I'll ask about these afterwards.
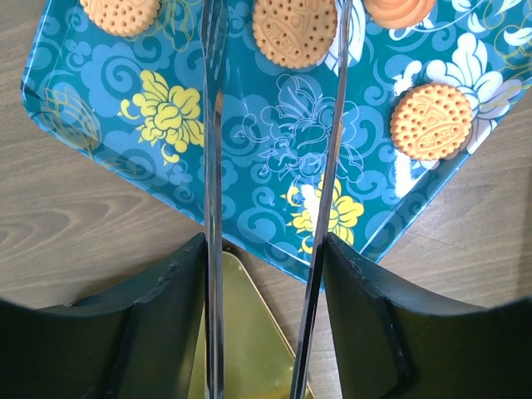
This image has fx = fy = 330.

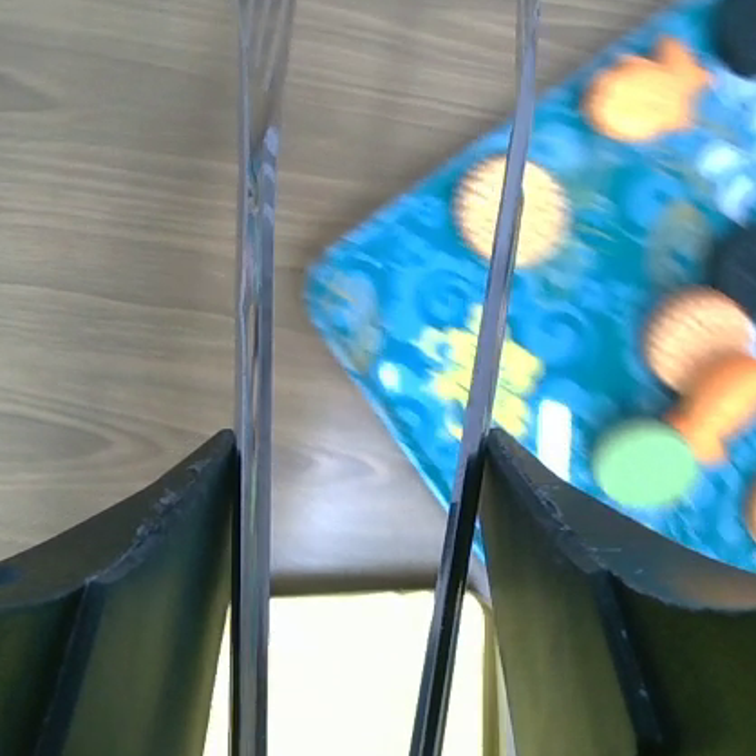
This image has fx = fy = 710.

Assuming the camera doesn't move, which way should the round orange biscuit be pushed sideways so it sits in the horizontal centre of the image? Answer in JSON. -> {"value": "left"}
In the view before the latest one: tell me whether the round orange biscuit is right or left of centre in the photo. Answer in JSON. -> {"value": "left"}
